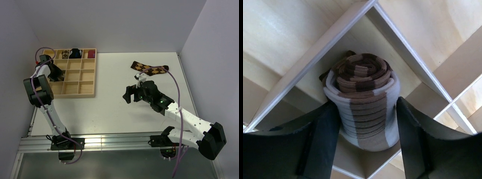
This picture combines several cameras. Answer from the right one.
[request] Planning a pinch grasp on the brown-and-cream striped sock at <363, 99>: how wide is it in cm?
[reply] 4.9
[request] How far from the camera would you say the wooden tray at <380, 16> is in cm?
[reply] 9.8
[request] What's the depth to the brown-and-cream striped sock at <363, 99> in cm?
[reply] 10.9
